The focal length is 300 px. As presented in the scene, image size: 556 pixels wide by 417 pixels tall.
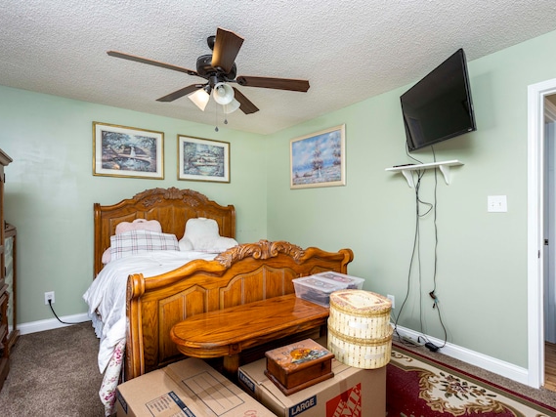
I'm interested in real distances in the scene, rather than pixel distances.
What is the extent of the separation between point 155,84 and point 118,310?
2.00m

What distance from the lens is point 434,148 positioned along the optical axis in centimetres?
259

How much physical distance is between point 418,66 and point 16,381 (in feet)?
12.6

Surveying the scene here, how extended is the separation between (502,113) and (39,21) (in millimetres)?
3185

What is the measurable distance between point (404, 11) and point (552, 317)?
2913 mm

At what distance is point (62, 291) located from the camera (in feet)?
10.7

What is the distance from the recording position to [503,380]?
6.78ft

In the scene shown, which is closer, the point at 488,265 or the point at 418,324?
the point at 488,265

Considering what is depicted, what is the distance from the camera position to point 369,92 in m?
2.96

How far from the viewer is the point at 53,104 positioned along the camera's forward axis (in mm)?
3209

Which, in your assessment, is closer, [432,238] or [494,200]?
[494,200]

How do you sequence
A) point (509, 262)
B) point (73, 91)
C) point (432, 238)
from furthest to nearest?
point (73, 91) > point (432, 238) > point (509, 262)

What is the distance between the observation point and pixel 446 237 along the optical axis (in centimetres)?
250

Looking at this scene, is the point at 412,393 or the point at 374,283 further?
the point at 374,283

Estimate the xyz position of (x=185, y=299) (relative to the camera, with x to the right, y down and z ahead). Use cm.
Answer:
(-52, 51, 171)

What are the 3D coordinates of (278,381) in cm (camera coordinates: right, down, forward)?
(0, 77, 133)

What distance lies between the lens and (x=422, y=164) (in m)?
2.47

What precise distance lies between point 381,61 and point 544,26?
1.02 metres

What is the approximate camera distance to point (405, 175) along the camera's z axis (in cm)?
274

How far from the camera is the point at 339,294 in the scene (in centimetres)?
168

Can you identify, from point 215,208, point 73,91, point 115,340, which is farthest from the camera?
point 215,208

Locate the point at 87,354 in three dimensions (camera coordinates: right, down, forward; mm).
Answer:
(-1591, 1219, 2588)

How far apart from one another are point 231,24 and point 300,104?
1.52 meters
